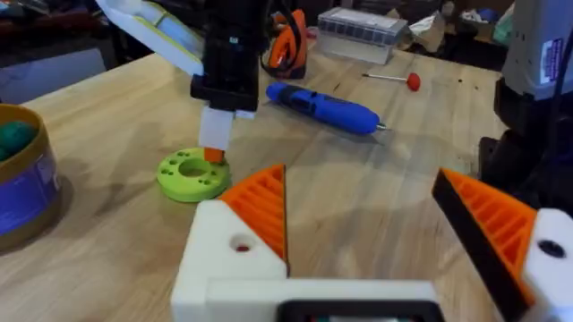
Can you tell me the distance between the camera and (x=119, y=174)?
418 mm

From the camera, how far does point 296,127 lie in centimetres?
54.4

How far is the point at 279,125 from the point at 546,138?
0.352 meters

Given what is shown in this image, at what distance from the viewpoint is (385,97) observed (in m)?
0.665

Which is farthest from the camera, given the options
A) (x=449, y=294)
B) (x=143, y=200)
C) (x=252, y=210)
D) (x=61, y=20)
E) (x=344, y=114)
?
(x=61, y=20)

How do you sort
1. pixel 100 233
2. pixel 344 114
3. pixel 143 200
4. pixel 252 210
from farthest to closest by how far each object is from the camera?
pixel 344 114, pixel 143 200, pixel 100 233, pixel 252 210

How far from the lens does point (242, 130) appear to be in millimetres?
525

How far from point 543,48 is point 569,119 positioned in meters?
0.079

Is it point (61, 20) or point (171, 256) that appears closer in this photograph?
point (171, 256)

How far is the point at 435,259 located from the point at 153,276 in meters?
0.289

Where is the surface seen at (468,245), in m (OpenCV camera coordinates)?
(0.094, 0.041, 0.165)

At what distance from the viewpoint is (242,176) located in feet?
1.419

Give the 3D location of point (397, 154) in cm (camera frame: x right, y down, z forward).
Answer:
(17.6, -1.5, 50.4)

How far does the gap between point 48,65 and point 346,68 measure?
122.3 cm

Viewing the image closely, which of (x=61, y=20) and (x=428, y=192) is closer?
(x=428, y=192)

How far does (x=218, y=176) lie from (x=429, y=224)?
26.0cm

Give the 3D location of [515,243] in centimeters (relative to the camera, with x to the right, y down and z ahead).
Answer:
(10.5, 3.6, 14.9)

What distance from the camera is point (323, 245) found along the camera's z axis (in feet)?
1.163

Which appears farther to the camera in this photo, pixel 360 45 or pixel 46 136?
pixel 360 45

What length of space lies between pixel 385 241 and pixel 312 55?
58.7cm

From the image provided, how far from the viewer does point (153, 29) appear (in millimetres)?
298

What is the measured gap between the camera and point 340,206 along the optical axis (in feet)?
1.327

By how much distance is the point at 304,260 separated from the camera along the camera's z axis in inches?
13.26
